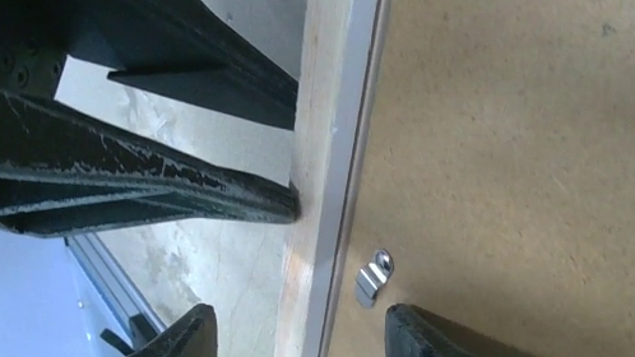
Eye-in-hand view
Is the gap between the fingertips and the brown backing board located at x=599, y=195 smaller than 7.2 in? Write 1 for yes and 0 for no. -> 1
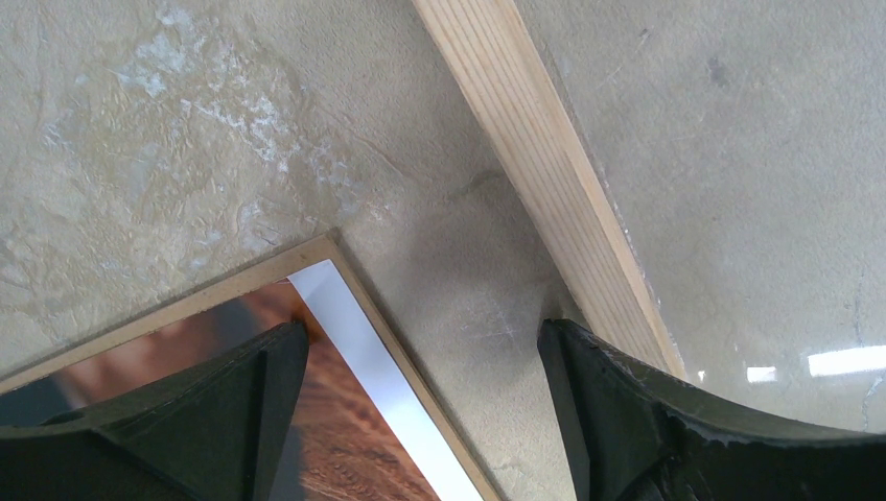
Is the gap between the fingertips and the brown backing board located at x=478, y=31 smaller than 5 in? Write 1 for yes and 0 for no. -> 1
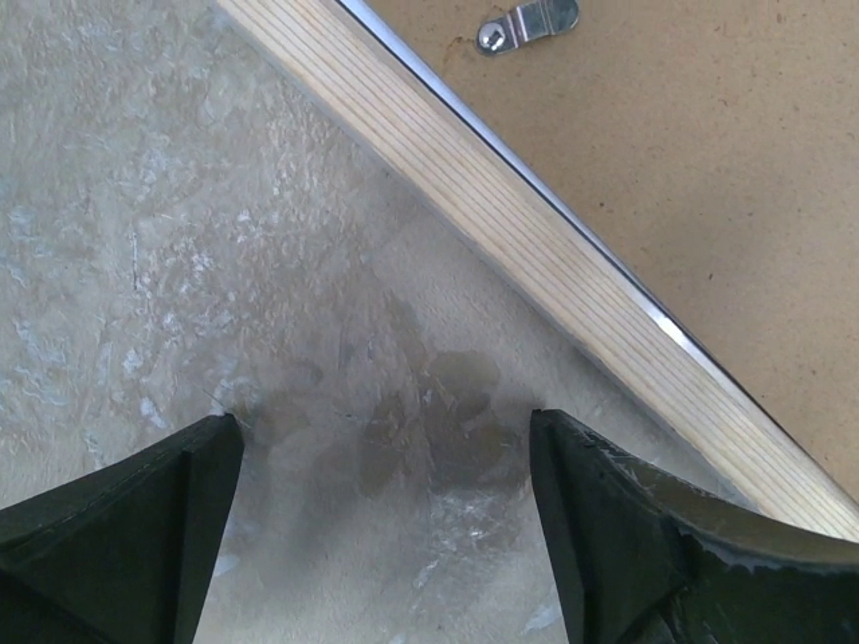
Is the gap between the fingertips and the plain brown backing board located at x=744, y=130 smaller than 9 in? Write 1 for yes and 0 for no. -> 1
